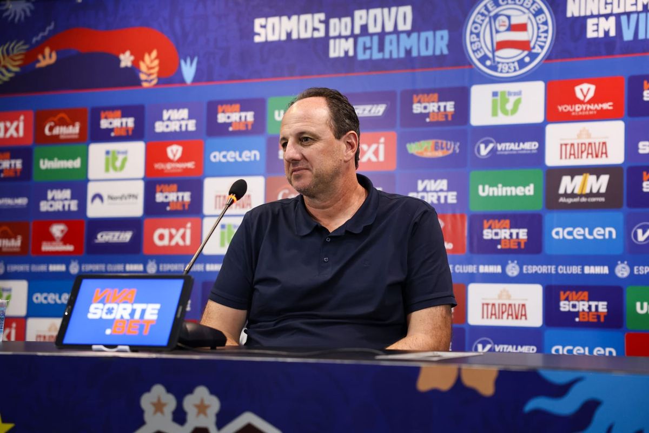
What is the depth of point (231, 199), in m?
4.641
